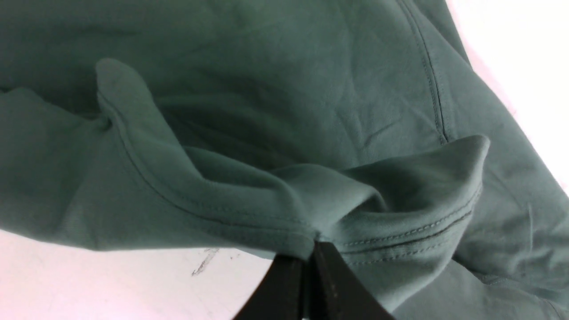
Pixel (2, 34) appears at a camera distance of 24 cm.
Relative to the camera, pixel (293, 147) sits at a depth of 27 cm.
Pixel (554, 262) has a depth from the camera of 30 cm.
Pixel (510, 88) sits 27 cm from the camera.
The distance from the camera to pixel (292, 291) is 9 cm.
The distance of pixel (510, 88) from pixel (219, 119) is about 20 cm.
Pixel (219, 119) has a depth from the camera of 26 cm.
